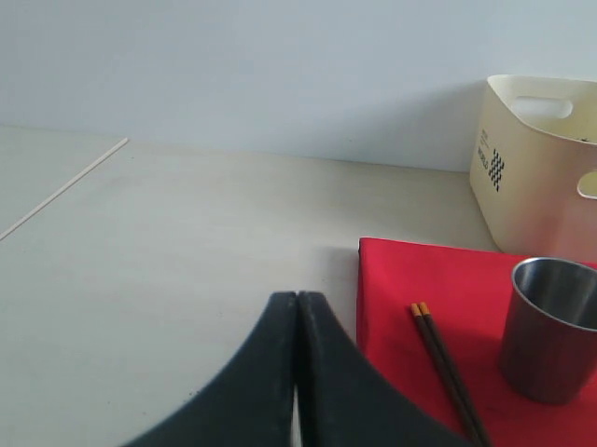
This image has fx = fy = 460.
[request] How far should you strafe to line up with the chopsticks at column 449, row 368, in centimeters?
[reply] 10.3 centimeters to the right.
[request] Along the approach direction, how far must the gripper still advance to reach the chopsticks at column 449, row 368, in centimeters?
[reply] 15.8 centimeters.
[request] Vertically, in the gripper's view, how far is the chopsticks at column 449, row 368 from the jaws' center line, in centimeters?
[reply] 14.7 centimeters down.
